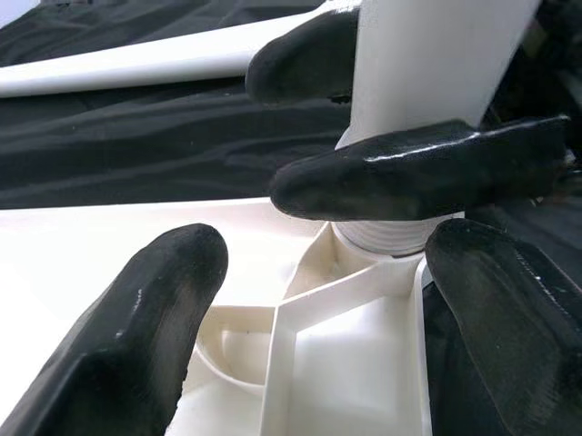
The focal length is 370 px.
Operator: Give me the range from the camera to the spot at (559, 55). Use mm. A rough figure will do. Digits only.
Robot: 89
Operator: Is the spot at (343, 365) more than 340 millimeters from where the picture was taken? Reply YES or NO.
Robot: NO
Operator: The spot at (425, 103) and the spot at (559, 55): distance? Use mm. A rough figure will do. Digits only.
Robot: 34
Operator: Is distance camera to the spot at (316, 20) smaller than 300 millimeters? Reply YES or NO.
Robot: YES
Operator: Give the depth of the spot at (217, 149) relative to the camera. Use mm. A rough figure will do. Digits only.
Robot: 244
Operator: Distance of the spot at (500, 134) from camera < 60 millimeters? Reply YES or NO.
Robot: NO
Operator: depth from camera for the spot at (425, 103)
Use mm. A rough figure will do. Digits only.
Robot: 89
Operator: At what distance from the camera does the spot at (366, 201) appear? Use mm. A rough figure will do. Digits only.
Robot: 92
